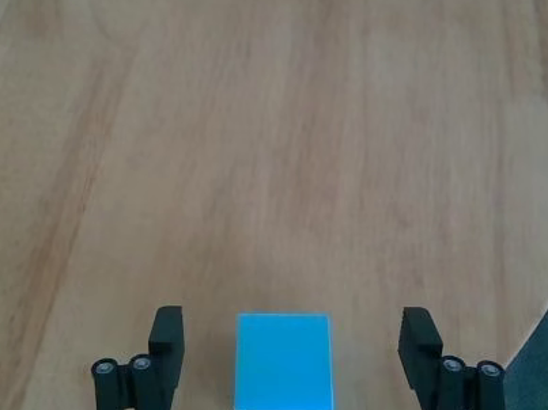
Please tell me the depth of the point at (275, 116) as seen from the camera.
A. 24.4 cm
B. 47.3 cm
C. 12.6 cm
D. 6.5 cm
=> A.
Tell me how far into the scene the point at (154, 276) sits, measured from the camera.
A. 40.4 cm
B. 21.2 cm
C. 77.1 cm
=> B.
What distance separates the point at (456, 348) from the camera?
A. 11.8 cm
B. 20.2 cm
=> B.
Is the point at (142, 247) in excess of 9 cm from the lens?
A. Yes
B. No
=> A.
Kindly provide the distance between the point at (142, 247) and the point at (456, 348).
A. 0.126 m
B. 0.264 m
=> A.
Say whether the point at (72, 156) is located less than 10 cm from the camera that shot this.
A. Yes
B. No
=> B.
